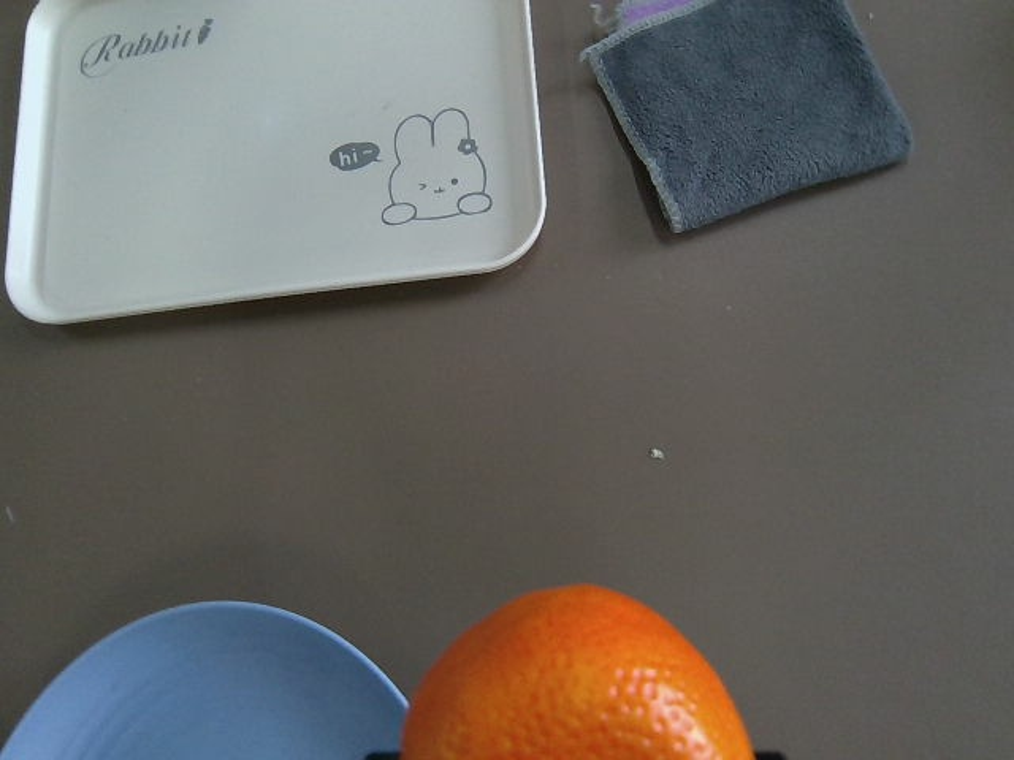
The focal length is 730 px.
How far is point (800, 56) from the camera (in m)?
0.368
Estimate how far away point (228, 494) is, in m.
0.380
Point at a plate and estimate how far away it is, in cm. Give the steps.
Position in the image: (209, 680)
Opposite edges: (54, 680), (388, 680)
Size in pixels = 388 - 54 = 334 px
True size ~ 15.1 cm
Depth = focal length * true size / size in pixels = 730 * 15.1 / 334 = 33.0 cm
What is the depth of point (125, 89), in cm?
44.0
